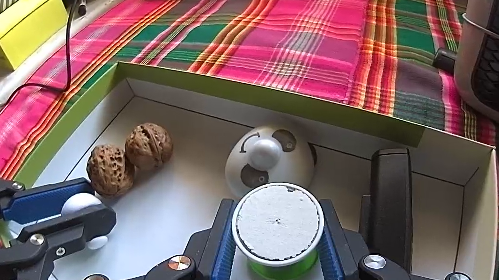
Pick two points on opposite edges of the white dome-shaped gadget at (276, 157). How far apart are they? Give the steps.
True size ≈ 4.3 cm
Edge pixels: (226, 165), (313, 152)
Apparent size = sqrt((313 - 226)^2 + (165 - 152)^2) = 88 px
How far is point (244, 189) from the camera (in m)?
0.130
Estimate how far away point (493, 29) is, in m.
0.117
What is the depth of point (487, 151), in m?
0.105
